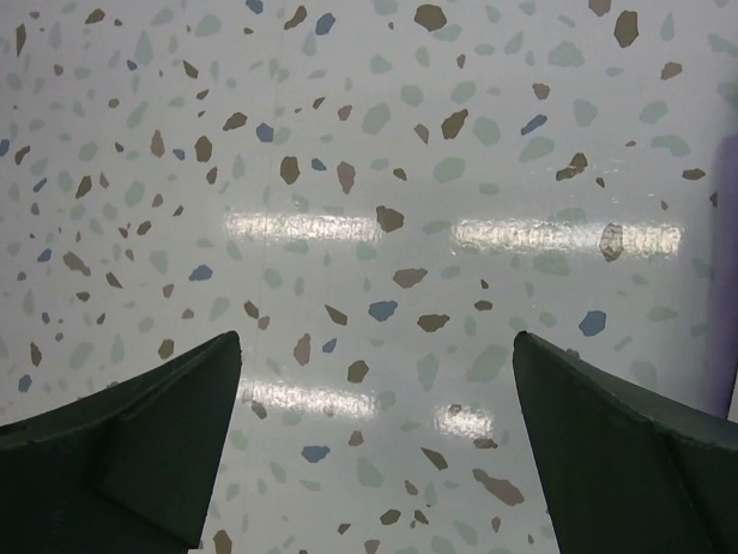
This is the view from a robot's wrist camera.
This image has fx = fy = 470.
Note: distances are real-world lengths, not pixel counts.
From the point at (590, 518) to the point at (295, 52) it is 0.317 metres.
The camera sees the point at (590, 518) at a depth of 0.094 metres.
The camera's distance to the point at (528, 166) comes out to 0.270 metres.
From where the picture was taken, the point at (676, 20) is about 0.251 metres away.
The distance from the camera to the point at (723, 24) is 0.244 metres.
